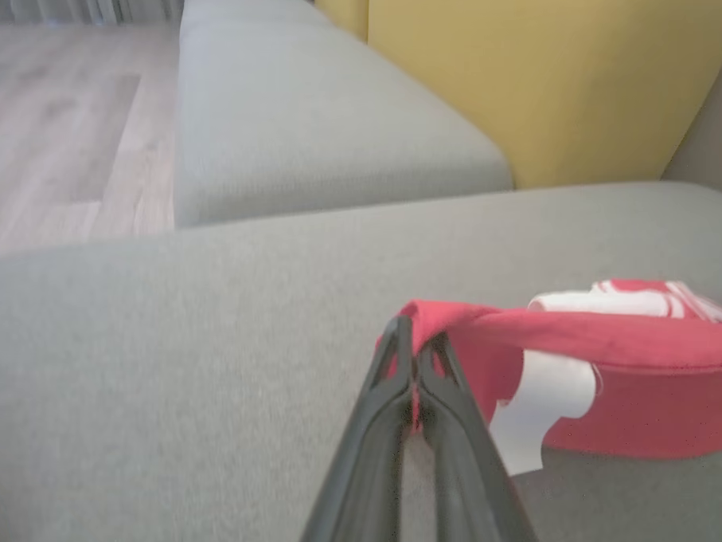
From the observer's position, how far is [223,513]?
0.680 ft

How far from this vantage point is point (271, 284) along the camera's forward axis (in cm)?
34.6

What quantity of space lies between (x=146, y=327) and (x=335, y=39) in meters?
1.225

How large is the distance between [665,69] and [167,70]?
2258 mm

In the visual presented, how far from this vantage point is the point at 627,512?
20.3 cm

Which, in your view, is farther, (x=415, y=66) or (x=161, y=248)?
(x=415, y=66)

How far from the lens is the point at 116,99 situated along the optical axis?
1.773 m

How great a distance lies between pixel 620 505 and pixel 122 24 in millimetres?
3782

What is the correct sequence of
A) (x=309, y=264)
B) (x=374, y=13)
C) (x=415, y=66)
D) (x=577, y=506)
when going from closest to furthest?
(x=577, y=506)
(x=309, y=264)
(x=415, y=66)
(x=374, y=13)

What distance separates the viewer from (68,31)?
272.3 cm

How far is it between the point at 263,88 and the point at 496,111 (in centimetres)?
46.4

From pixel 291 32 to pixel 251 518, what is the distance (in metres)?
1.375

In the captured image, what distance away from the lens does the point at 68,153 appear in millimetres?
1373

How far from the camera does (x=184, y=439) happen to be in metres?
0.238

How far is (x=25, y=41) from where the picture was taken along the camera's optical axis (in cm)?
248.9

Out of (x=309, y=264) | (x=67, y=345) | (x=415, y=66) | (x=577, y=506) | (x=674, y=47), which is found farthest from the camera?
(x=415, y=66)

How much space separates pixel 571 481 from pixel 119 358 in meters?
0.312

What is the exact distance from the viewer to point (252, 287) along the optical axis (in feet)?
1.126

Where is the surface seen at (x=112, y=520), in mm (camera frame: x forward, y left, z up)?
(206, 129, -130)

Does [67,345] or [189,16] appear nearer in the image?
[67,345]

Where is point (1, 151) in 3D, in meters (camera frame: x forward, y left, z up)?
(1.372, 1.155, 0.385)

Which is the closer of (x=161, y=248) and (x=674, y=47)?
(x=161, y=248)

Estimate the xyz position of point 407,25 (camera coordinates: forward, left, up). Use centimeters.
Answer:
(114.3, -13.5, 70.7)
